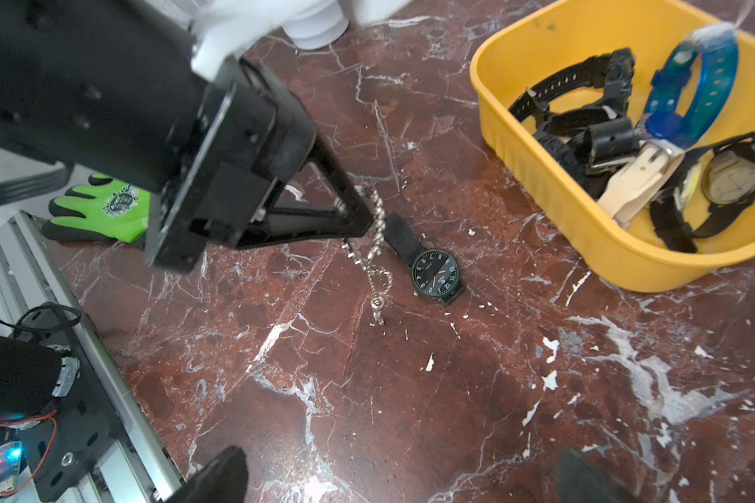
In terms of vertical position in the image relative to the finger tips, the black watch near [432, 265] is further up.
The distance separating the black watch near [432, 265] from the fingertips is 17.9 cm.
